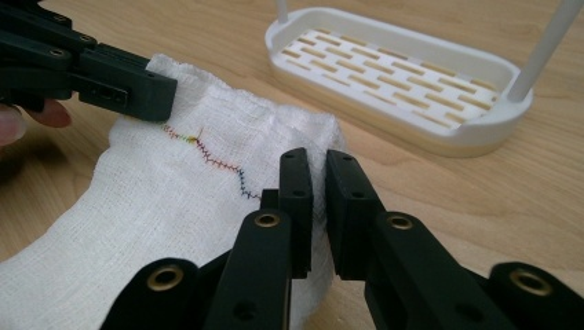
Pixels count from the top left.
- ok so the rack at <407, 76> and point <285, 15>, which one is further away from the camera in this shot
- Of the two, the rack at <407, 76> and point <285, 15>, the farther is point <285, 15>.
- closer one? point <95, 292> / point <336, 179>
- For point <95, 292> versus point <336, 179>, closer to the camera is point <336, 179>.
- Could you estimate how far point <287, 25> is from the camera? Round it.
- The distance between the lens and point <287, 25> is 9 inches.
